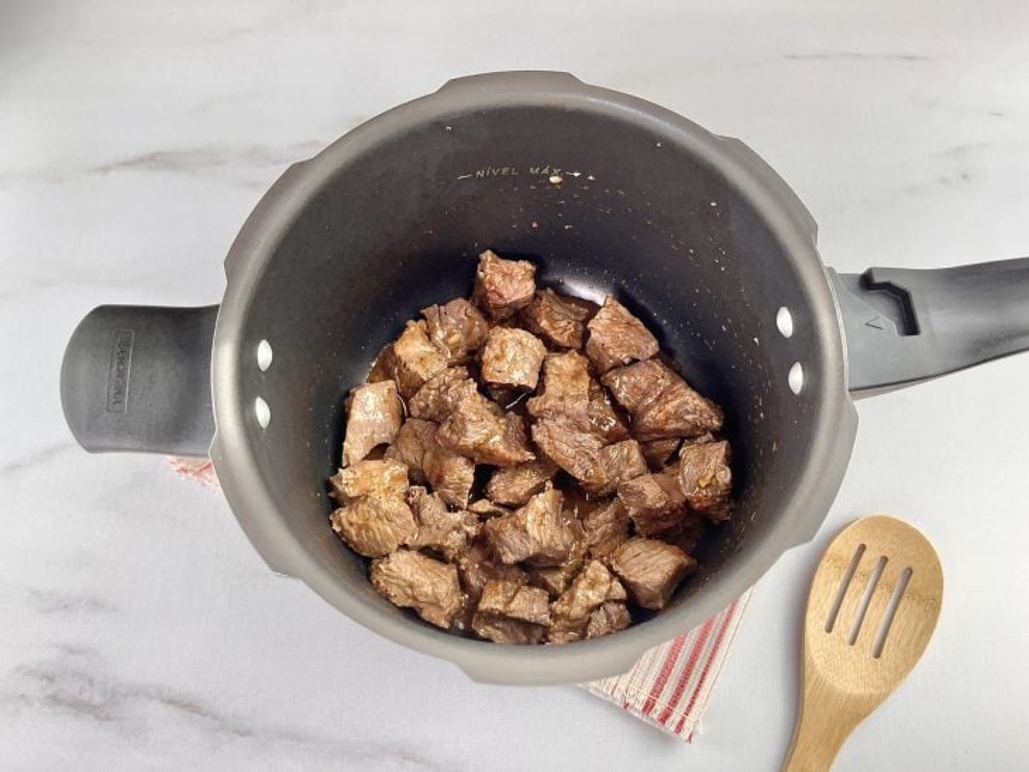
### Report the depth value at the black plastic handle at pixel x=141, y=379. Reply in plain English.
Measured from the camera, the black plastic handle at pixel x=141, y=379 is 44.1cm away.

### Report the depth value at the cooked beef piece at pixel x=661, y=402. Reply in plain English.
Measured from the camera, the cooked beef piece at pixel x=661, y=402 is 52.1cm away.

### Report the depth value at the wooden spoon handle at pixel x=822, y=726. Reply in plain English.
Measured from the camera, the wooden spoon handle at pixel x=822, y=726 is 53.3cm away.

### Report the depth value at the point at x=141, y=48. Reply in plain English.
Measured from the camera, the point at x=141, y=48 is 65.6cm away.

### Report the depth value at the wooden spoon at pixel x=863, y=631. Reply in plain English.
Measured from the camera, the wooden spoon at pixel x=863, y=631 is 53.7cm away.

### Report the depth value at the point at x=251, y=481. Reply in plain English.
Measured from the camera, the point at x=251, y=481 is 42.4cm away.

